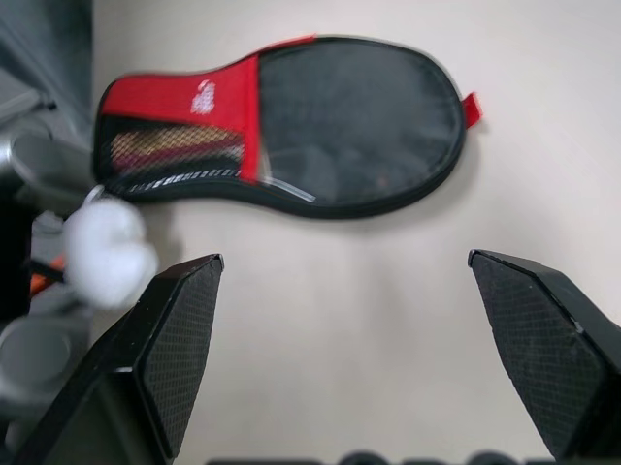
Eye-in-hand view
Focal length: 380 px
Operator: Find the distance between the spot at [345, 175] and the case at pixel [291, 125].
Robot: 5.7cm
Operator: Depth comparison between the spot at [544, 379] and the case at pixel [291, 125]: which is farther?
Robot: the case at pixel [291, 125]
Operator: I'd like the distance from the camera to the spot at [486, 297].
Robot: 9.7cm
